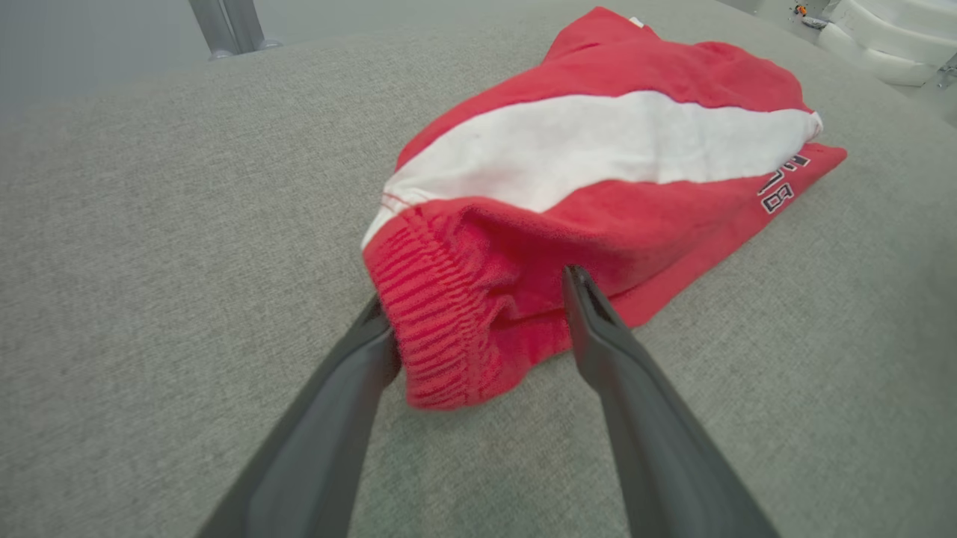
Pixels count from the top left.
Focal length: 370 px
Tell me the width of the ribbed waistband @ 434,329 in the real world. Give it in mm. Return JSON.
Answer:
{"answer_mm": 22}
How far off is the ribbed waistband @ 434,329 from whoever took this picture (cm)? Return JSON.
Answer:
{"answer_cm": 8.7}
